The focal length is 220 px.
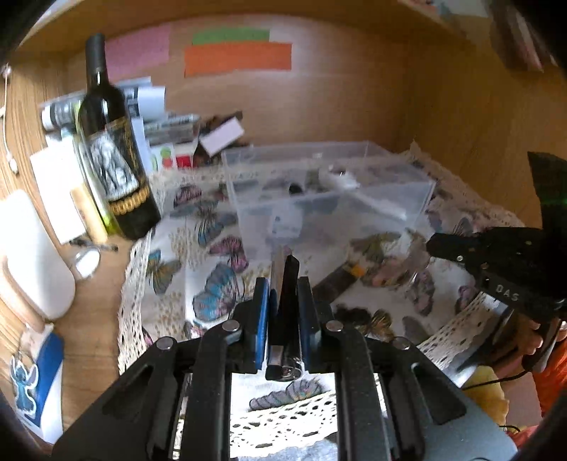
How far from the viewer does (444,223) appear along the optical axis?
0.282 meters

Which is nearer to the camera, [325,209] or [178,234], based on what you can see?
[325,209]

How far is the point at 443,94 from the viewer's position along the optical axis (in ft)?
1.026

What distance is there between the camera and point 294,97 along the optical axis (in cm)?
38.7

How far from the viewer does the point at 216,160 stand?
0.339 meters

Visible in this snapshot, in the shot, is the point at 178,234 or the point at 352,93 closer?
the point at 178,234

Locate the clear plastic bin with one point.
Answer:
(330,199)

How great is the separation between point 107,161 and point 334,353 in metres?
0.275

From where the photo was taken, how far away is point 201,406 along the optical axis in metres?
0.039

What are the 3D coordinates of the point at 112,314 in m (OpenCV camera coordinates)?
(-0.183, 0.090, 0.165)

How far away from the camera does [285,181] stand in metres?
0.365

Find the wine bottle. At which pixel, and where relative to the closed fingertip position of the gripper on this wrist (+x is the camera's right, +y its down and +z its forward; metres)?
(113, 149), offset (-0.192, -0.125, 0.048)

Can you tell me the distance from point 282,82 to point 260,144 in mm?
140

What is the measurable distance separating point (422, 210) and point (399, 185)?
85 mm

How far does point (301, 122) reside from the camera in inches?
16.75

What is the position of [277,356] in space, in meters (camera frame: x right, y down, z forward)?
(-0.003, 0.055, 0.082)

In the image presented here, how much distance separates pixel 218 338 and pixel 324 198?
0.154m

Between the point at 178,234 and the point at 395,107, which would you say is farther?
the point at 395,107

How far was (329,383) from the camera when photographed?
0.126 metres

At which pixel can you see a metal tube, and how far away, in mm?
(275, 280), 120 mm
